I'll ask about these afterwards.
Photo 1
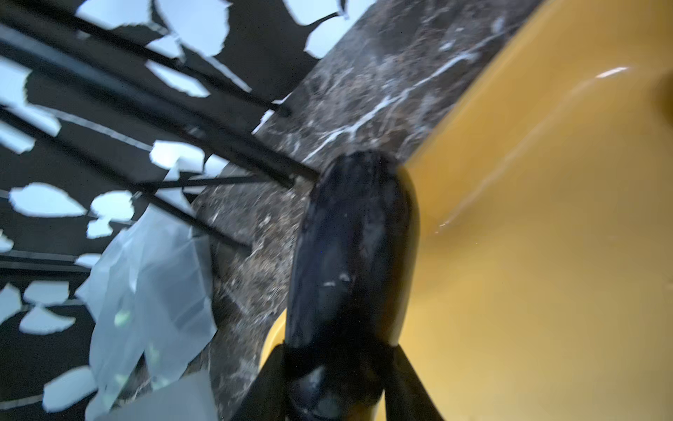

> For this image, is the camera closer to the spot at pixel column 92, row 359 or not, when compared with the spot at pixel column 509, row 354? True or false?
False.
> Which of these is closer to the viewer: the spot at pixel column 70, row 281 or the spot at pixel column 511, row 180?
The spot at pixel column 511, row 180.
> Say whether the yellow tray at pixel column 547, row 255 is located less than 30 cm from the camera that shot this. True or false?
True.
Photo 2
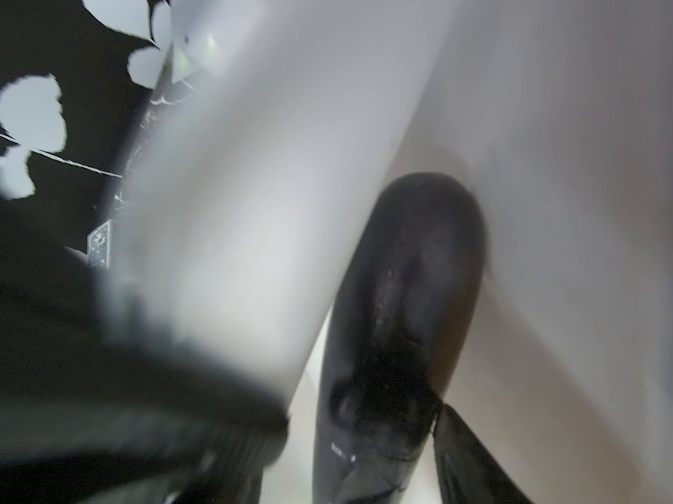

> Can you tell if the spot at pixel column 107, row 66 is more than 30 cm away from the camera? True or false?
True.
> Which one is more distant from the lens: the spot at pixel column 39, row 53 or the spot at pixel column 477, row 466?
The spot at pixel column 39, row 53.
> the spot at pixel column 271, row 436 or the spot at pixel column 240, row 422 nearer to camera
The spot at pixel column 240, row 422.
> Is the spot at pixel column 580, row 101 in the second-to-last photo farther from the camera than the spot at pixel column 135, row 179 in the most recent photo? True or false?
False.
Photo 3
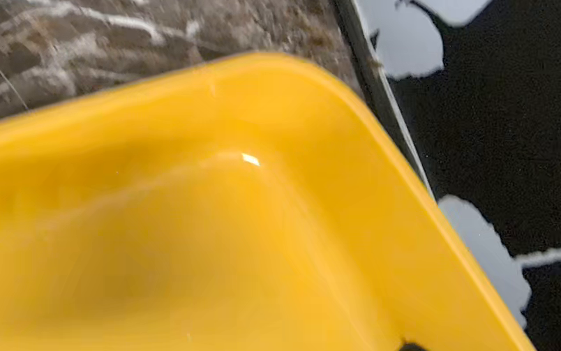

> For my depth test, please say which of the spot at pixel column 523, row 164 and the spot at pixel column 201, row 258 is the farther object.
The spot at pixel column 523, row 164.
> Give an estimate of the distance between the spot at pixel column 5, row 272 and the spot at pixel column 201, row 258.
About 9.9 cm.
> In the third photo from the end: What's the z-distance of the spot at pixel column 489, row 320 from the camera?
About 16.7 cm.
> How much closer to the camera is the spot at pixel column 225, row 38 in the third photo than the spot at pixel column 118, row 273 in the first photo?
22.5 cm.
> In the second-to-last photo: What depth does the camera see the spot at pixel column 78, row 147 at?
About 48.0 cm.
